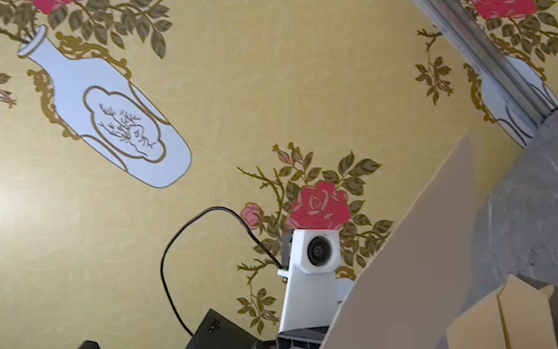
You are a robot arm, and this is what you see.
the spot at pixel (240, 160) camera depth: 30.4 in
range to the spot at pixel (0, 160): 27.8 in
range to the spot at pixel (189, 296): 29.6 in
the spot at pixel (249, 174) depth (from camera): 30.5 in
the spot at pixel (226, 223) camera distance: 30.0 in
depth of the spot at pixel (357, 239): 31.5 in
